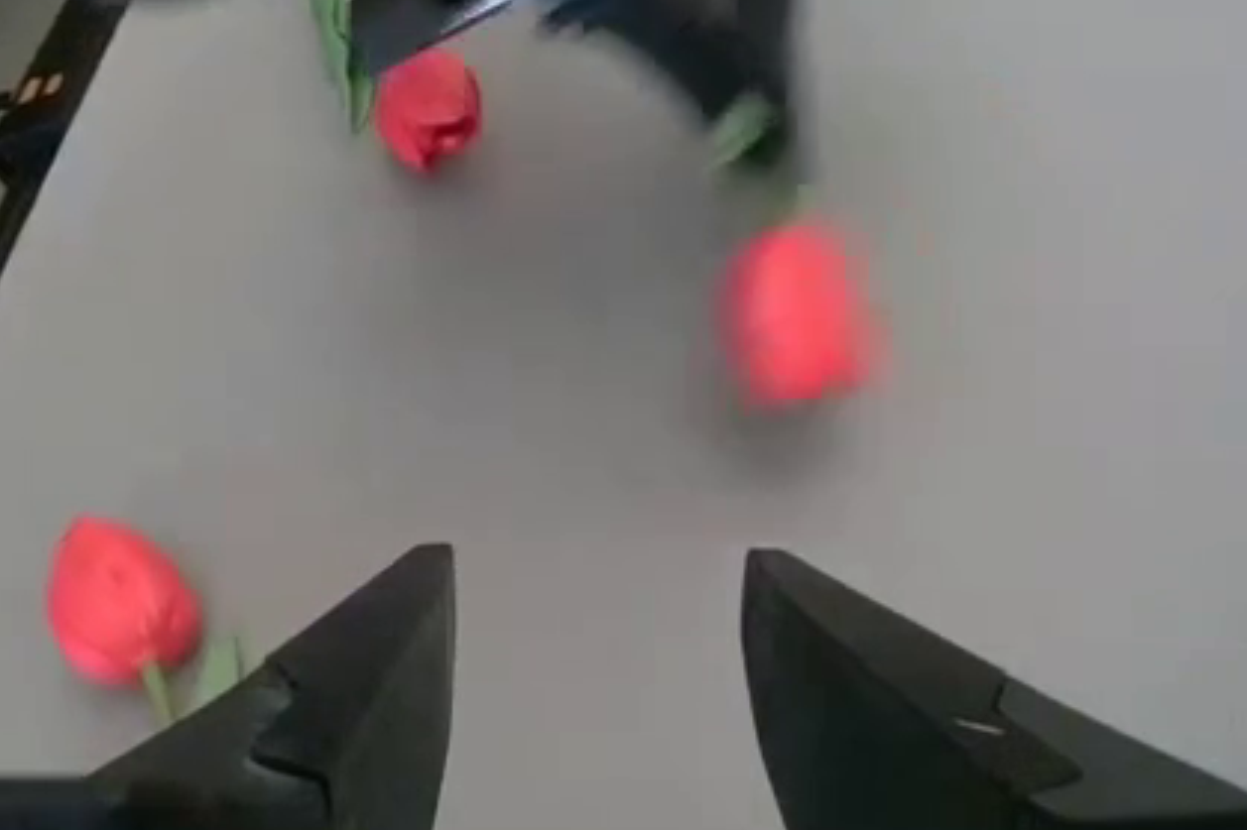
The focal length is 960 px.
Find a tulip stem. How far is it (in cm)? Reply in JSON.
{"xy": [150, 667], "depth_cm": 23.9}
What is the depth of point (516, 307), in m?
0.296
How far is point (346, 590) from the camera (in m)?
0.256
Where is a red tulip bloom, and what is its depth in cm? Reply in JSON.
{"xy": [799, 334], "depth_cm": 20.6}
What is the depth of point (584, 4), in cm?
23.7
